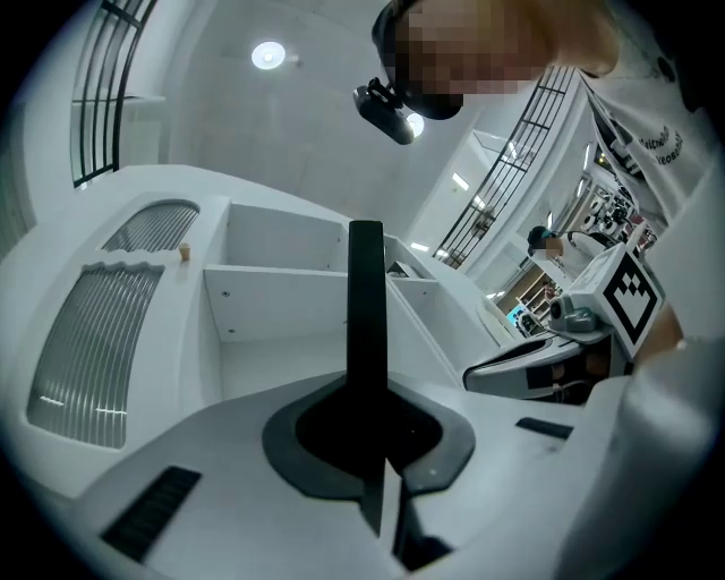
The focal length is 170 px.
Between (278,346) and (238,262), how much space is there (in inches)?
13.88

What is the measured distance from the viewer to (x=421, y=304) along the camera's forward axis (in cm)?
67.3

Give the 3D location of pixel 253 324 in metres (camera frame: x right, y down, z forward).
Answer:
(-0.263, 0.090, 0.366)

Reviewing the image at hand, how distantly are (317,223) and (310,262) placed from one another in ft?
0.563

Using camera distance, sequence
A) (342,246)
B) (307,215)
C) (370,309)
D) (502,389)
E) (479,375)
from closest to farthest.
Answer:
(370,309) → (502,389) → (479,375) → (307,215) → (342,246)

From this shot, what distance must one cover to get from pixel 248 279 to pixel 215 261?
0.429 feet

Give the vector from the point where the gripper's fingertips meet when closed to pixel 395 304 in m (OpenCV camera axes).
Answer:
(0.072, -0.012, 0.297)

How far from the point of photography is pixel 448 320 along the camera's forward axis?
0.584 meters

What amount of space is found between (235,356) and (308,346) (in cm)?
20.1

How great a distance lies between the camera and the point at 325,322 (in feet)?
1.599

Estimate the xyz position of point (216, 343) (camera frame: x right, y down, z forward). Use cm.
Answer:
(-32.0, 12.5, 29.9)

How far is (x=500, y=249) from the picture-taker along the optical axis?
3.262 metres

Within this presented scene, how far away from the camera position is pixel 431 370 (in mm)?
318

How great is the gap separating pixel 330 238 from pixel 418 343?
50.7cm

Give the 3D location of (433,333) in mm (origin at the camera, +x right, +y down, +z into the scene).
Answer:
(276, 182, 631)

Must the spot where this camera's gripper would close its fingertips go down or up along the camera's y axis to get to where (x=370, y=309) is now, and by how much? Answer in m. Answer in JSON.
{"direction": "up", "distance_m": 0.042}

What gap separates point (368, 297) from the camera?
0.083 metres

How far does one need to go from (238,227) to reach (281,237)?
0.491ft

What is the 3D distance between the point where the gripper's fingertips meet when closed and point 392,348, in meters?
0.326

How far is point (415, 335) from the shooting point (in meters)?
0.357

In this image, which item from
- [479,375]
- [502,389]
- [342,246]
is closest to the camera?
[502,389]

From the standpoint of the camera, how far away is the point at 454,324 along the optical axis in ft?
1.839

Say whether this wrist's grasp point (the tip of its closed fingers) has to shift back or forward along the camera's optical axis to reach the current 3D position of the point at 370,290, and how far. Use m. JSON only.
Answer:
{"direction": "back", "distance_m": 0.026}

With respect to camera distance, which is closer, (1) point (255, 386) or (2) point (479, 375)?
(2) point (479, 375)

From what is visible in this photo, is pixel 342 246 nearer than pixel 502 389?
No

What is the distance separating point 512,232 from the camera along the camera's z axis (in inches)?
118.33

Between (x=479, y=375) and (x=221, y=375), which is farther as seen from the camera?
(x=221, y=375)
